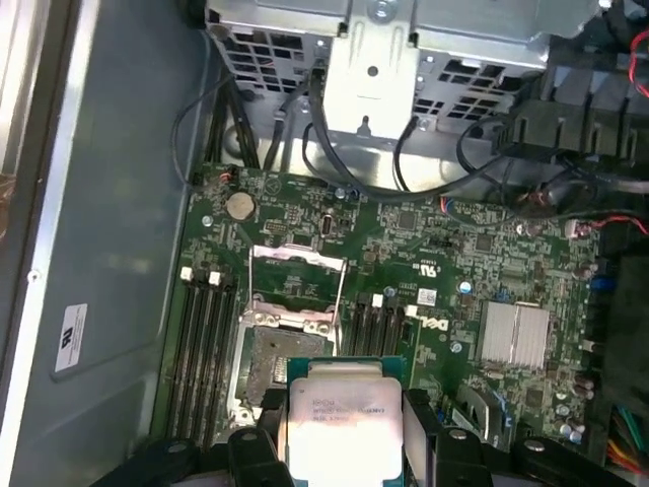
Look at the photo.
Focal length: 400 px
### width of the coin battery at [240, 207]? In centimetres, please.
~2 centimetres

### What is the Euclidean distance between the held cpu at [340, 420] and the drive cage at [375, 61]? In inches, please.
~7 inches

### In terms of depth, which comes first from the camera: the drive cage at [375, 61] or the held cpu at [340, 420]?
The held cpu

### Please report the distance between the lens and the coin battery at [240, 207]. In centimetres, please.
~29 centimetres

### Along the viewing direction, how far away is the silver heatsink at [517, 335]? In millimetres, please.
~282 millimetres

